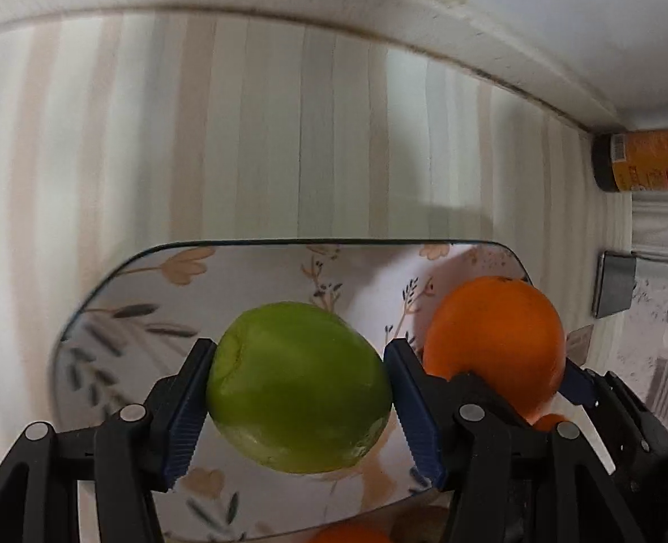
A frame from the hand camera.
Q: Please compute the straight-line distance between the spot at (575, 141) and the green apple at (297, 387).
A: 34 centimetres
Q: I'd like to know the distance between the spot at (54, 10) and the spot at (267, 336).
A: 18 centimetres
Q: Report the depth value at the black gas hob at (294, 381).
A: I don't see any black gas hob in this image.
Q: Would you say the striped tablecloth at (13, 184) sits under 4 centimetres away from the camera?
A: no
